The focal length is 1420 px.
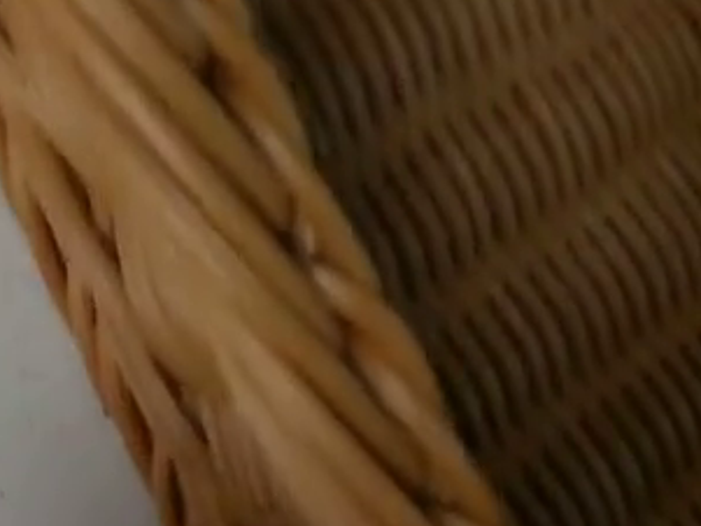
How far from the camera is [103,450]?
187mm

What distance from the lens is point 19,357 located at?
182 mm

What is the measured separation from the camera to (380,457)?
5.07 inches

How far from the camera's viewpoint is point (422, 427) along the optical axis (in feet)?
0.425

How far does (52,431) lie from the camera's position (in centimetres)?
18.2

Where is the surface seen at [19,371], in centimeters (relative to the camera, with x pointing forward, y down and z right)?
(18.1, 1.4, -4.3)

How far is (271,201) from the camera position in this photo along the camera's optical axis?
0.129 meters

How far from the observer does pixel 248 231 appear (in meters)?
0.128

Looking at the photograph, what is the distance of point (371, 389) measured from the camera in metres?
0.129

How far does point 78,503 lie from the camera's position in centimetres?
18.2
